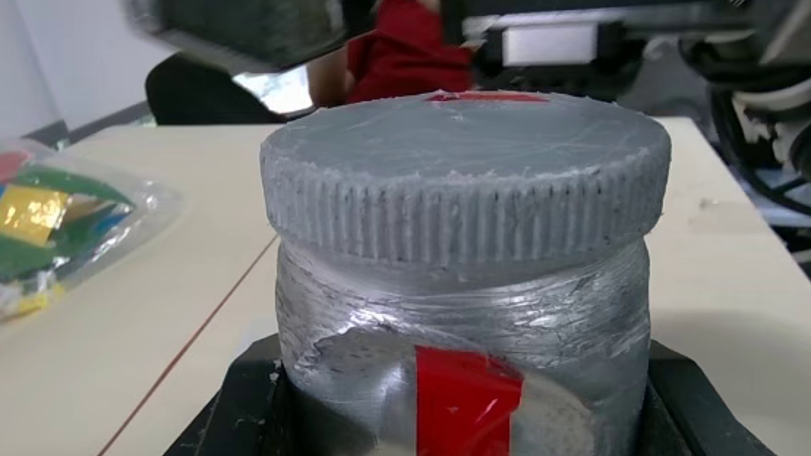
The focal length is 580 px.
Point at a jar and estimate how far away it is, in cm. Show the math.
Position in the image: (460, 430)
Endpoints: (287, 371), (644, 371)
Span in the image = 644 - 287 = 357 px
True span ≈ 4.3 cm
Distance = focal length * true span / span in the image = 580 * 4.3 / 357 = 7.0 cm
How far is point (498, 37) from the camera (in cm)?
11.5
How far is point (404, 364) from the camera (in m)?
0.06
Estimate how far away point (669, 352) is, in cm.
7.8
